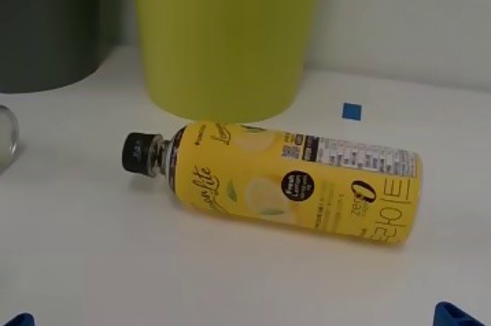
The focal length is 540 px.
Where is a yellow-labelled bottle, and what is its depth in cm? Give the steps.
Pixel: (302, 181)
Endpoints: (124, 154), (417, 199)
Size in pixels = √((417 − 124)² + (199 − 154)²) = 296 px
Physical size ≈ 20.1 cm
Depth = focal length × physical size ÷ size in pixels = 540 × 20.1 ÷ 296 = 36.7 cm
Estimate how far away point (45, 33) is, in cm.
51.9
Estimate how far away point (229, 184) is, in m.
0.358
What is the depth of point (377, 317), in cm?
32.0
